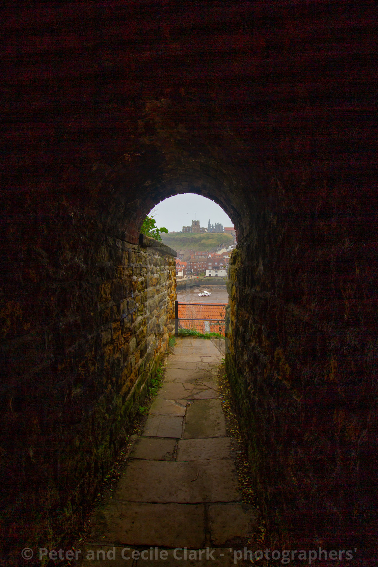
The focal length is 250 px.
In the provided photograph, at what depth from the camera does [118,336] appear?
111 inches

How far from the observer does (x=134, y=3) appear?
1.06m

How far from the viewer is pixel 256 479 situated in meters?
2.07

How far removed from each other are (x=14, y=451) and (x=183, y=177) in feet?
10.7

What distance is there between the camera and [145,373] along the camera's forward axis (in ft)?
12.8

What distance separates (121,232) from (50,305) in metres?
1.59

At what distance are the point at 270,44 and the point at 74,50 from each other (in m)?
0.92

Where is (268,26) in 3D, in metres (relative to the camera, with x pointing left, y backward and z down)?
(-0.33, -1.04, -1.06)

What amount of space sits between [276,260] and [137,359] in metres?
2.51

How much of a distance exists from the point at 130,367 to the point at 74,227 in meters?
1.98

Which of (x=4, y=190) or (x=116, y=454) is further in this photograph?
(x=116, y=454)

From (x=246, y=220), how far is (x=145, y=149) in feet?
4.41

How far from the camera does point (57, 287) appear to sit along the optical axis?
5.40ft

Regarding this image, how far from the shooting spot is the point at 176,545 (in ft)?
5.65

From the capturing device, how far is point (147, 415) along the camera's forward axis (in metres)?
3.42

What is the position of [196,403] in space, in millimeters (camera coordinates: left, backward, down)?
(-112, -3721, 1779)

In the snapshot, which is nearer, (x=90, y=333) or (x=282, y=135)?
(x=282, y=135)

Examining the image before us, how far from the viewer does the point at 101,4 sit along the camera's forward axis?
3.48 ft

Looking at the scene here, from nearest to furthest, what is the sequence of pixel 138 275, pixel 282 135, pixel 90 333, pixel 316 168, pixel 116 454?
pixel 316 168
pixel 282 135
pixel 90 333
pixel 116 454
pixel 138 275

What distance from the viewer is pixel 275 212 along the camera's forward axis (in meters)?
1.78

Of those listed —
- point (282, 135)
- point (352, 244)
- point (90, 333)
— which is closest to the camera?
point (352, 244)

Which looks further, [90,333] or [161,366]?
[161,366]

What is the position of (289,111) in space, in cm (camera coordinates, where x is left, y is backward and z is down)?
(-48, -120, -82)
